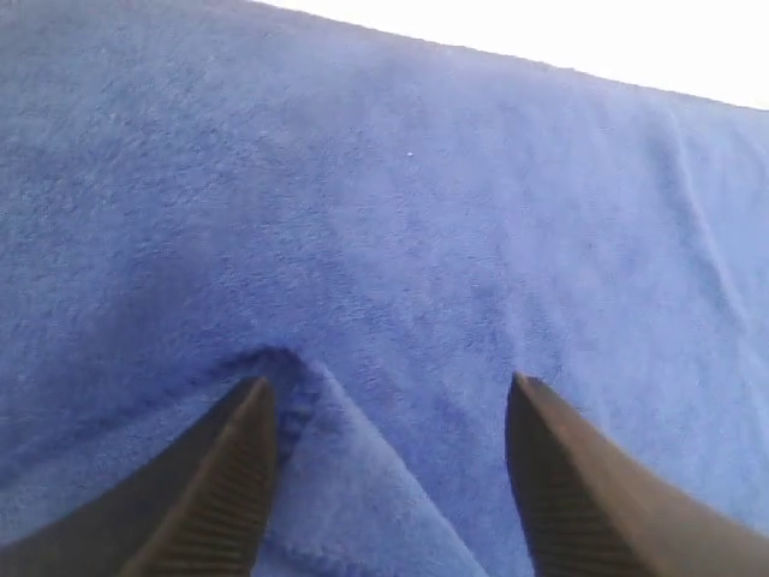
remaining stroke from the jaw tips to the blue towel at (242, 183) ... 2.2 in
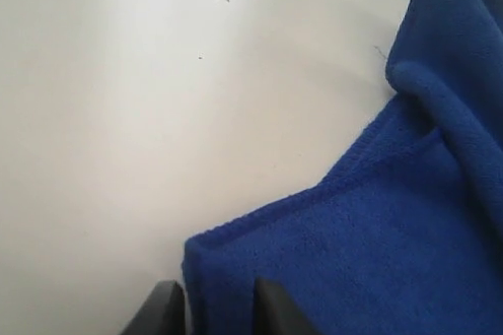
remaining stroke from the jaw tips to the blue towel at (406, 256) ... 1.7 in
